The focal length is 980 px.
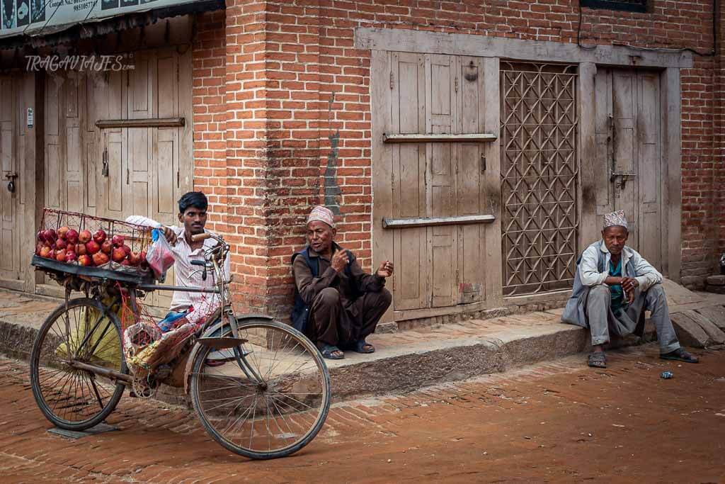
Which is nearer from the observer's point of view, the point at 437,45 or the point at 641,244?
the point at 437,45

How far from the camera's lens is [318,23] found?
810 centimetres

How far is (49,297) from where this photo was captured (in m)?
10.4

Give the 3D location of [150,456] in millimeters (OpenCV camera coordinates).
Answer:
(-1277, 1288, 5883)

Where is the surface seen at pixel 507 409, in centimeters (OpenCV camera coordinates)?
(107, 123, 718)

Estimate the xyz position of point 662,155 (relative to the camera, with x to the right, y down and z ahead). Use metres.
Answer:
(3.35, -0.96, 10.90)

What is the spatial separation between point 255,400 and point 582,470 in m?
2.03

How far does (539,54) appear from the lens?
31.8 ft

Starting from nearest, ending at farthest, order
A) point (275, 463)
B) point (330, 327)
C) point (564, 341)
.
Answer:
point (275, 463)
point (330, 327)
point (564, 341)

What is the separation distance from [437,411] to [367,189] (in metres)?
2.25

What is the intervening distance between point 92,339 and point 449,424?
8.15ft

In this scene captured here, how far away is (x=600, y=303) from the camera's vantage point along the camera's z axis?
28.4 ft

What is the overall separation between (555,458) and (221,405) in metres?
2.12

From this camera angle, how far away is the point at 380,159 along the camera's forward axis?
862 centimetres

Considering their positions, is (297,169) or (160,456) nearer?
(160,456)

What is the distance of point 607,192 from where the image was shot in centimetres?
1041

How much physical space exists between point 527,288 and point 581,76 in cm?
226

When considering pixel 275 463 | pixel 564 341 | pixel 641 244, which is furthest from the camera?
pixel 641 244

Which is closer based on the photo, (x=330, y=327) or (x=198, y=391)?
(x=198, y=391)

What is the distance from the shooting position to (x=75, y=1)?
30.7ft

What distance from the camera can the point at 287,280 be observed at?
26.3 ft

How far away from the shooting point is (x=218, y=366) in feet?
20.4

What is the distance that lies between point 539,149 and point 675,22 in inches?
97.0
